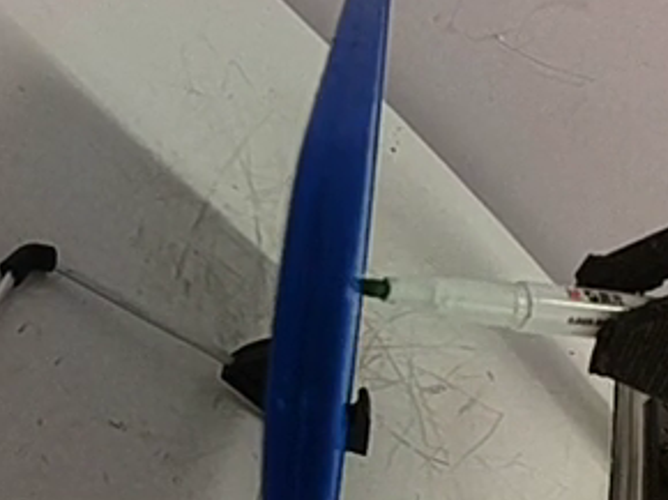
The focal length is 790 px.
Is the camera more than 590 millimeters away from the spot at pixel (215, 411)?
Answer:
nope
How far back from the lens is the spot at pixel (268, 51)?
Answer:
599 millimeters
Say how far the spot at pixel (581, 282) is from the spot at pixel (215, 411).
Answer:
195 millimeters
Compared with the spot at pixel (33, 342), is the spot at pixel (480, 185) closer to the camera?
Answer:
nope
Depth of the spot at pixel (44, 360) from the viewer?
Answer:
276 millimeters
